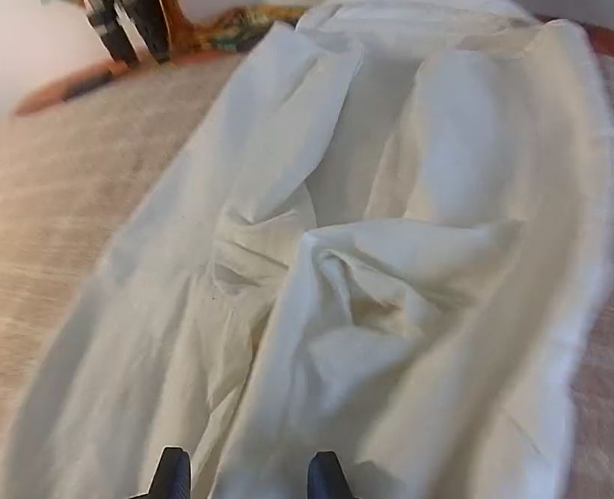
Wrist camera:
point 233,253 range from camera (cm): 19.0
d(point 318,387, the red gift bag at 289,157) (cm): Not in the image.
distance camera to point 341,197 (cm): 19.7
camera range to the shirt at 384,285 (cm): 15.0
